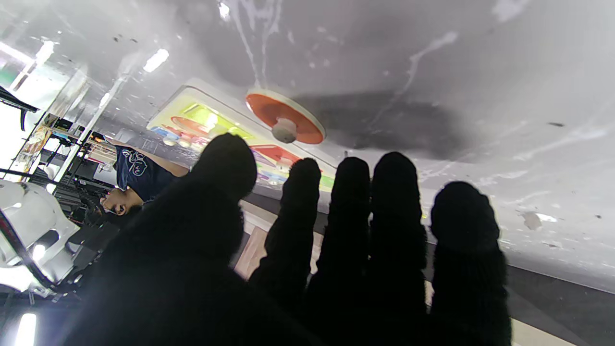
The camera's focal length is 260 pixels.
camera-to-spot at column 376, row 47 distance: 7 centimetres
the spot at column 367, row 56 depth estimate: 8 centimetres
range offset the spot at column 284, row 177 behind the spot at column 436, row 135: 19 centimetres
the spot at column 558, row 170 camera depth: 10 centimetres
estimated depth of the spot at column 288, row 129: 13 centimetres
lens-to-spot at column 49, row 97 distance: 34 centimetres
